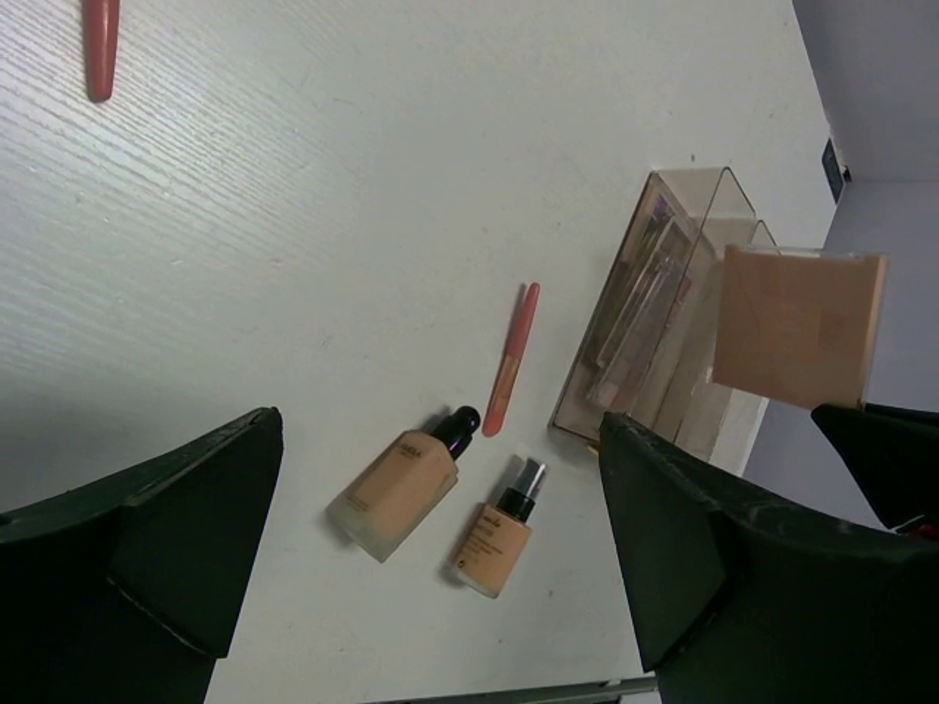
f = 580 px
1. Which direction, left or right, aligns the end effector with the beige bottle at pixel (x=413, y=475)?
Left, that's it.
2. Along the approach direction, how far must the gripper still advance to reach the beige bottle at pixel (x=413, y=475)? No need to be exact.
About 7 centimeters along the axis.
